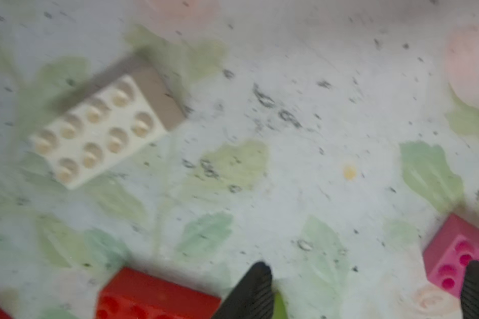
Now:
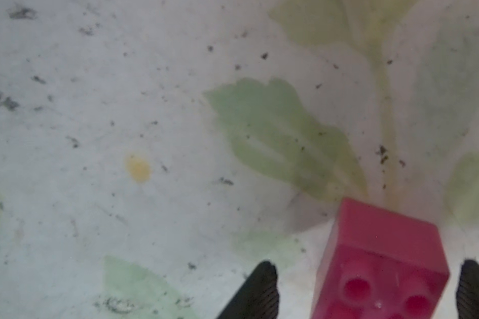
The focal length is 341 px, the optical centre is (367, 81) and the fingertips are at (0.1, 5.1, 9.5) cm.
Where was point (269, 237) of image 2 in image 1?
[404, 225]
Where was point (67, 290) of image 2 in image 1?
[279, 229]
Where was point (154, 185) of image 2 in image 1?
[353, 183]
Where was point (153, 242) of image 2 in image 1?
[339, 213]
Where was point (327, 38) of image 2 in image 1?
[468, 132]
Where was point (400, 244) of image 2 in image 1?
out of view
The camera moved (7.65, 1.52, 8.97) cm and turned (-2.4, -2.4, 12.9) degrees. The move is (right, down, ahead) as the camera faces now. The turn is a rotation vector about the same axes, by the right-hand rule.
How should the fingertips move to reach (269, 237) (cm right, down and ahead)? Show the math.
Same point in image 1: (404, 225)
Lens distortion: small
Corrected for the turn = (404, 225) rotated by (2.4, 2.4, -12.9) degrees = (447, 196)
Disparity in x = 447 − 269 = 178 px
Pixels from centre = 447 − 367 = 80 px
Depth = (focal length × move right − pixels from centre × move ahead) ÷ disparity = (341 × 7.65 − 80 × 8.97) ÷ 178 = (2608.65 − 717.6) ÷ 178 = 1891.05 ÷ 178 = 10.6 cm
Right of the camera ≈ -3.0 cm
Down from the camera ≈ 4.5 cm
From the fingertips = (right, down, depth) − fingertips = (-3.0, 4.5, 10.6) − (0.1, 5.1, 9.5) = (-3.1, -0.6, 1.1) cm
Would the fingertips close on that exact spot? maybe
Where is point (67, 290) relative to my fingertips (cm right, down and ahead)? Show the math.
Same point in image 1: (279, 229)
Lens distortion: small
Corrected for the turn = (279, 229) rotated by (2.4, 2.4, -12.9) degrees = (328, 225)
Disparity in x = 328 − 67 = 261 px
Pixels from centre = 328 − 367 = -39 px
Depth = (focal length × move right − pixels from centre × move ahead) ÷ disparity = (341 × 7.65 − (-39) × 8.97) ÷ 261 = (2608.65 − (-349.83)) ÷ 261 = 2958.48 ÷ 261 = 11.3 cm
Right of the camera ≈ -10.0 cm
Down from the camera ≈ 6.5 cm
From the fingertips = (right, down, depth) − fingertips = (-10.0, 6.5, 11.3) − (0.1, 5.1, 9.5) = (-10.1, 1.4, 1.8) cm
Would the fingertips close on that exact spot? no
